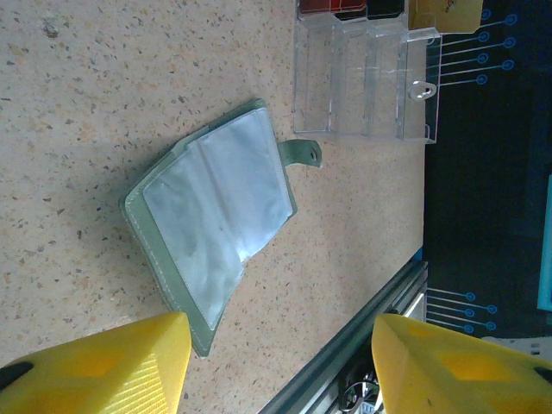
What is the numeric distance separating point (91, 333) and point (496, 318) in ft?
2.46

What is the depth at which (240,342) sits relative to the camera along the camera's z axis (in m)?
0.26

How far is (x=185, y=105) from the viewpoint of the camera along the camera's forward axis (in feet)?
0.68

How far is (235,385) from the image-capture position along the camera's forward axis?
26.0 centimetres

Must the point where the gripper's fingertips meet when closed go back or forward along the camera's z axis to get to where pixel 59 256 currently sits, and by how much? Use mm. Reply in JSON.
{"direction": "forward", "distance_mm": 63}

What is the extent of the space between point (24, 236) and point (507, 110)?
28.43 inches

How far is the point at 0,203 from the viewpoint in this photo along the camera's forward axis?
138 mm

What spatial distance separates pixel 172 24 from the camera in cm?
19.6

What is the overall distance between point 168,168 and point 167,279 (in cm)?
5.8

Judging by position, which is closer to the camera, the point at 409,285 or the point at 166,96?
the point at 166,96

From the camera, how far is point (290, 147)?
0.909ft

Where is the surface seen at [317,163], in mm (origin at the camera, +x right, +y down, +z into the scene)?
(32, -33, 255)

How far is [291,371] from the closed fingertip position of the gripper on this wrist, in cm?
26.5

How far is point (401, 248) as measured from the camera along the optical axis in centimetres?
58.0

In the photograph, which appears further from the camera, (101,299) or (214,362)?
(214,362)

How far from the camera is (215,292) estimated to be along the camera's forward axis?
206 millimetres

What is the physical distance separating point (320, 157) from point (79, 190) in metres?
0.16

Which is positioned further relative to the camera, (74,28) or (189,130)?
(189,130)

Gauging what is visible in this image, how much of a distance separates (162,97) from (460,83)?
24.95 inches

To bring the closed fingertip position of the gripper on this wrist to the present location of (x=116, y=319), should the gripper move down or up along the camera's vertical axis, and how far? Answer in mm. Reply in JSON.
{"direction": "down", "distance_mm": 27}

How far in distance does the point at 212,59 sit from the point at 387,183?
14.05 inches

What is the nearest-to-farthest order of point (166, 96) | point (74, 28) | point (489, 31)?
point (74, 28) → point (166, 96) → point (489, 31)

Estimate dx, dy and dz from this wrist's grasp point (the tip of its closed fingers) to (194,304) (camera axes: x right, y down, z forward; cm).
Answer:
(-4.6, 1.9, 8.9)

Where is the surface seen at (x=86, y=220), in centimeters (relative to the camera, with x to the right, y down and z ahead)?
(-9.4, 0.7, 16.5)

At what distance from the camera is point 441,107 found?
26.07 inches

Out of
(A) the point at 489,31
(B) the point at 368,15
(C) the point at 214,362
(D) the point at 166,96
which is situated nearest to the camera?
(D) the point at 166,96

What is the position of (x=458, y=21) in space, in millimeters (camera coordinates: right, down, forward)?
(167, -169, 304)
